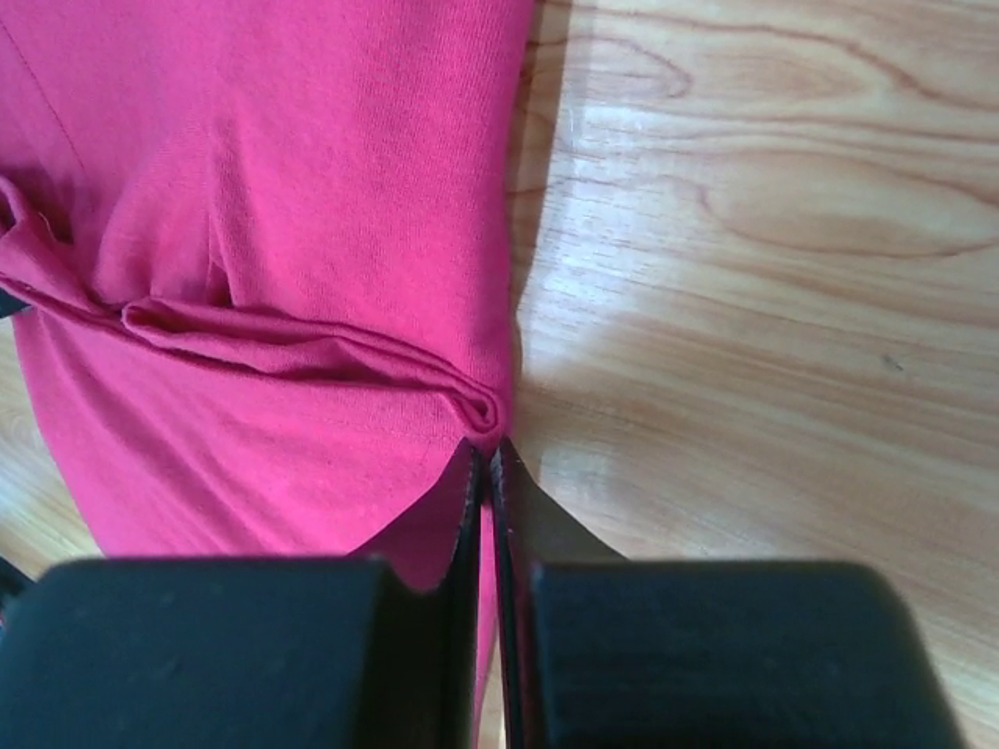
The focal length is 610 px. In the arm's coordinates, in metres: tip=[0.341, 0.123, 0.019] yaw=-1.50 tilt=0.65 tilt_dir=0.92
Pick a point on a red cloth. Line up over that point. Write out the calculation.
Red cloth: at (266, 334)
Going straight down, the gripper lands at: (497, 445)
Error right in the picture ≈ -0.067 m
Error up in the picture ≈ 0.021 m
Picture right, in the arm's axes = (cos(yaw), sin(yaw)) = (cos(-1.50), sin(-1.50)) = (0.071, -0.997)
Picture up, in the arm's axes = (-sin(yaw), cos(yaw)) = (0.997, 0.071)
Move = error right · picture right + error up · picture up = -0.067 · (0.071, -0.997) + 0.021 · (0.997, 0.071) = (0.016, 0.068) m
Target = tip + move = (0.341, 0.123) + (0.016, 0.068) = (0.357, 0.191) m
Length of the move = √(0.016² + 0.068²) = 0.070 m
Lined up already (within 0.02 m)? 0.070 ≥ 0.02, so no
